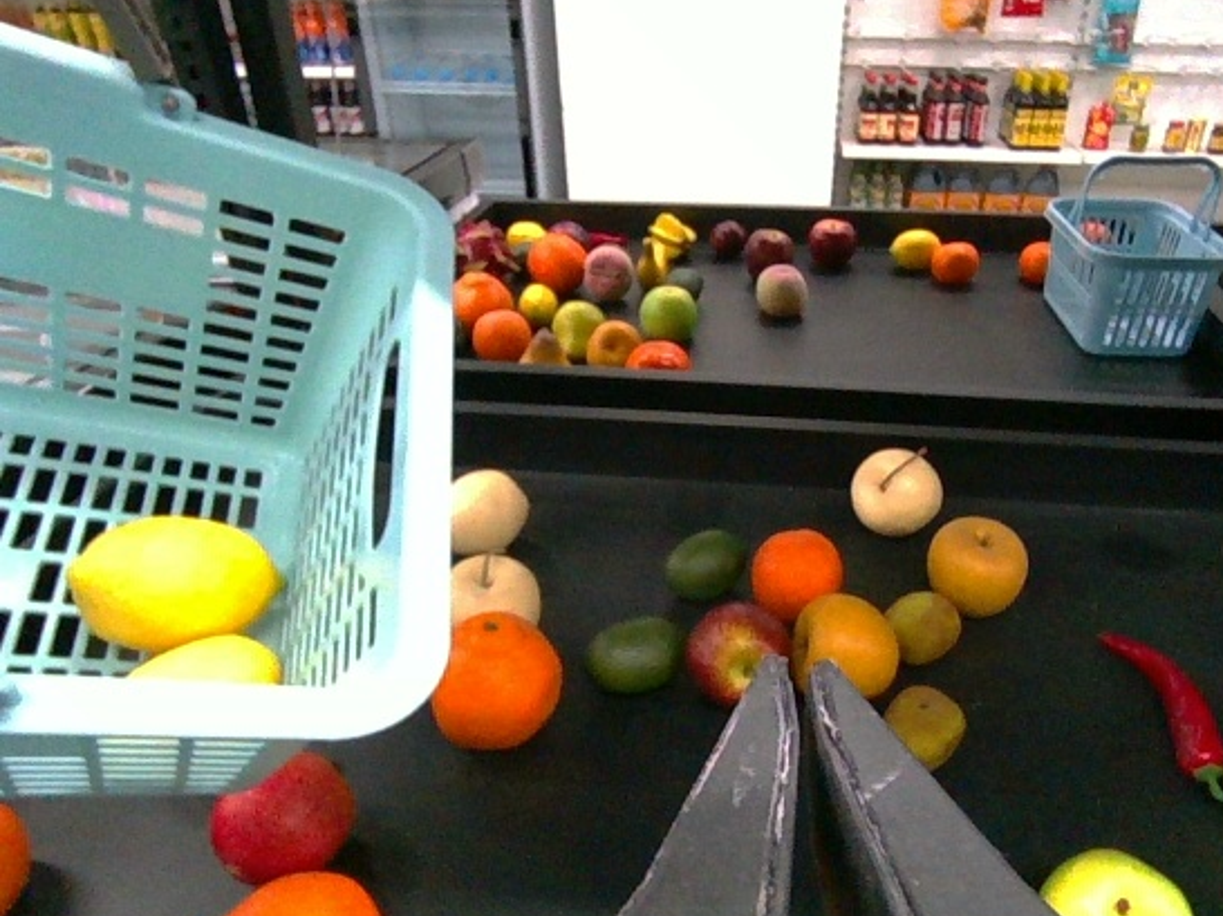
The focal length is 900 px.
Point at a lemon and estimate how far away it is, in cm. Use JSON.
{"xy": [157, 581], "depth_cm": 43.3}
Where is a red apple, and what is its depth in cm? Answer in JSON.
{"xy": [733, 634], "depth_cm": 68.2}
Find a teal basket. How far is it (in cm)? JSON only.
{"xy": [1136, 265], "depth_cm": 129.4}
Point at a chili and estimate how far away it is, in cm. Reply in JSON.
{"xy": [1201, 758], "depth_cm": 64.5}
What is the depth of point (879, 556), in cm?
88.3
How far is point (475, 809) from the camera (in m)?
0.620
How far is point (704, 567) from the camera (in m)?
0.803
